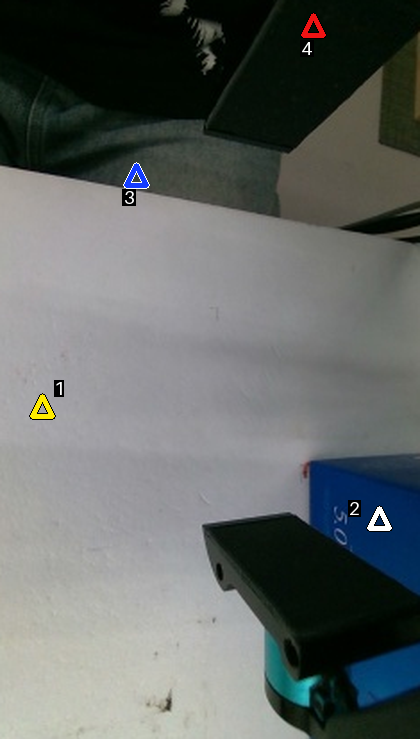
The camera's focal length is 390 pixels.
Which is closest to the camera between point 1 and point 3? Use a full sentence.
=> In the comparison between point 1 and point 3, the closer to the camera is point 1.
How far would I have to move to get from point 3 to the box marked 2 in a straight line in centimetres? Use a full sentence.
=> Taking depth into account, point 3 and the box marked 2 are 30.7 cm apart.
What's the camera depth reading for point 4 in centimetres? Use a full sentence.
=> Point 4 has a depth from the camera of 6.7 cm.
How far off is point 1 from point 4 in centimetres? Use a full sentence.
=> Point 4 and point 1 are 16.9 cm apart.
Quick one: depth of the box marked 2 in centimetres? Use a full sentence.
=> Along the camera's viewing axis, the box marked 2 is 16.8 cm out.
